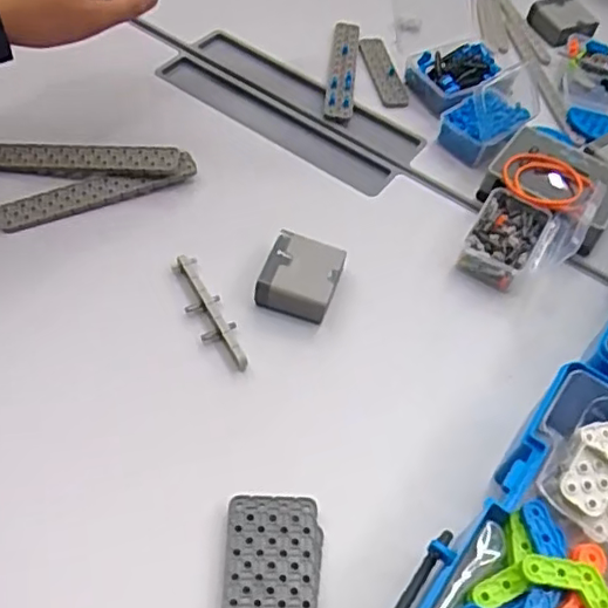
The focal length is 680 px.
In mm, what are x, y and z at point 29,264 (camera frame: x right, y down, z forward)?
(-197, -29, 488)

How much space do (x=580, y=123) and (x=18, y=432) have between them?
1.751 feet

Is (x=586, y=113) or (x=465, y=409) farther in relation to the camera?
(x=586, y=113)

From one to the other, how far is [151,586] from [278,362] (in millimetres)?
156

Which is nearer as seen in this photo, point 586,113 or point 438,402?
point 438,402

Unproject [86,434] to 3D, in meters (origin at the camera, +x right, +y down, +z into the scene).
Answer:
(-0.135, 0.080, 0.424)

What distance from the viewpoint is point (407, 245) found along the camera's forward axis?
52.7 cm

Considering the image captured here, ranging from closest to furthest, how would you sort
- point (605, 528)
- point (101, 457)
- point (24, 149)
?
1. point (605, 528)
2. point (101, 457)
3. point (24, 149)

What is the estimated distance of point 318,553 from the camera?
0.378 meters

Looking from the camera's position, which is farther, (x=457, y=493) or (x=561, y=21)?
(x=561, y=21)

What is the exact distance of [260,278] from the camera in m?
0.469

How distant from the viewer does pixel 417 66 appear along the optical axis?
61.8 cm

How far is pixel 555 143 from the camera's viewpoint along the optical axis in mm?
560

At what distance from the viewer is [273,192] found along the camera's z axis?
52.8 centimetres

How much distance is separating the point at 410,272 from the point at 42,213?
279mm

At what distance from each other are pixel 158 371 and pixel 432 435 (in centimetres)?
18.5

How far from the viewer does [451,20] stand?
0.700 metres

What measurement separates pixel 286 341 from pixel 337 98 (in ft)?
0.842

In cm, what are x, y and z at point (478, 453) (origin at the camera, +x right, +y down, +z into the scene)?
(11.3, 9.7, 44.0)

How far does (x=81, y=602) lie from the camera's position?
373mm

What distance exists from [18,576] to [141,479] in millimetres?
81

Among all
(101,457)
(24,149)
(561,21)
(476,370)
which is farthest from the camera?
(561,21)

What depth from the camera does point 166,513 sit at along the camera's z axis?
0.399 metres
